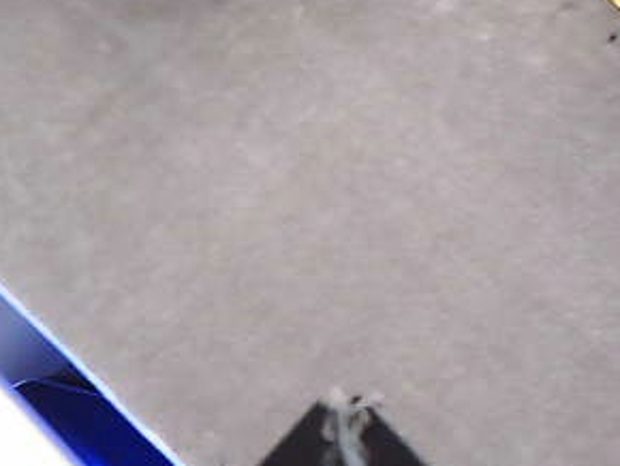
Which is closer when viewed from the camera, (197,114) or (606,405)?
(606,405)

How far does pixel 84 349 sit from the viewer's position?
39.2 cm

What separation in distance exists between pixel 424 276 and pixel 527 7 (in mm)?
131

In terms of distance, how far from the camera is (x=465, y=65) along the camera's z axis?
1.365 feet

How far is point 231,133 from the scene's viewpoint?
16.39 inches

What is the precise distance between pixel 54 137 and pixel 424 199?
0.162 m

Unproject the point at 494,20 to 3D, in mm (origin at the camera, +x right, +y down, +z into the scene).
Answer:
(81, -94, 421)

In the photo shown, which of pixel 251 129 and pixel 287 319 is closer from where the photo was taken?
pixel 287 319

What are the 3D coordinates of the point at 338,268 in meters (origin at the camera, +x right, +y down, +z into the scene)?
(0.012, 0.014, 0.394)

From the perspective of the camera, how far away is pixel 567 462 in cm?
36.3

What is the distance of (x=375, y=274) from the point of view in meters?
0.392

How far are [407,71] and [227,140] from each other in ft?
0.274

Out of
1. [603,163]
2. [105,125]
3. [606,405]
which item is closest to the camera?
[606,405]

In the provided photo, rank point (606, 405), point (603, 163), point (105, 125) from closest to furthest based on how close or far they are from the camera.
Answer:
point (606, 405)
point (603, 163)
point (105, 125)

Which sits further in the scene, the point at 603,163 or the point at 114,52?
the point at 114,52

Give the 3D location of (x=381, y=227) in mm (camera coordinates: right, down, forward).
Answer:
(30, -2, 398)

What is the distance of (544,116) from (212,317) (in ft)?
0.534

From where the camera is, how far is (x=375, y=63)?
420 mm

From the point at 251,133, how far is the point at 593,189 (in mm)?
146

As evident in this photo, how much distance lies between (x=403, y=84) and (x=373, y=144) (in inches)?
1.21

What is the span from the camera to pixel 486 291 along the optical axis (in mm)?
385

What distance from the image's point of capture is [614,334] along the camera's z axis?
0.375 m

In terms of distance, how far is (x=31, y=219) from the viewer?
411mm
